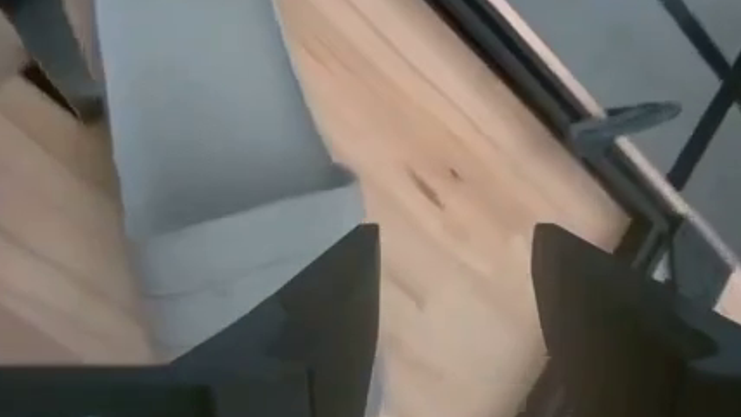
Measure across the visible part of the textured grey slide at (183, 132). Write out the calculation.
Physical size ≈ 8.2 cm
Edges: (114, 150), (303, 102)
Size in pixels = √((303 - 114)² + (150 - 102)²) = 195 px
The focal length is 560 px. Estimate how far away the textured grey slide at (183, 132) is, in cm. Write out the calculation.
Distance = focal length × physical size / size in pixels = 560 × 8.2 / 195 = 23.5 cm
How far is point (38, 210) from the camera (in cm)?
24.2
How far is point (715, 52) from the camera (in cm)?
164.6
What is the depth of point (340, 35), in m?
0.302
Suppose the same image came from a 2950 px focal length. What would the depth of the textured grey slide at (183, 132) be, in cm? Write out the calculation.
Distance = focal length × physical size / size in pixels = 2950 × 8.2 / 195 = 124.1 cm
